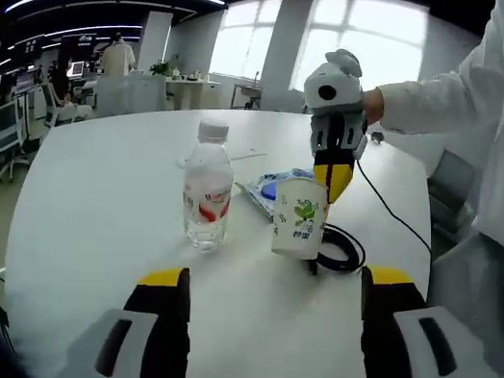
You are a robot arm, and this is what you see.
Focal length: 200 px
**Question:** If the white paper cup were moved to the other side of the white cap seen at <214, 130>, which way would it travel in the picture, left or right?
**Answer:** Left.

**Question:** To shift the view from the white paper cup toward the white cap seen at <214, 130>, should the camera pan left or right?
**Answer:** Left.

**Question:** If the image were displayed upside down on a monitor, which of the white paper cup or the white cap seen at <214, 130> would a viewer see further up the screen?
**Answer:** The white paper cup.

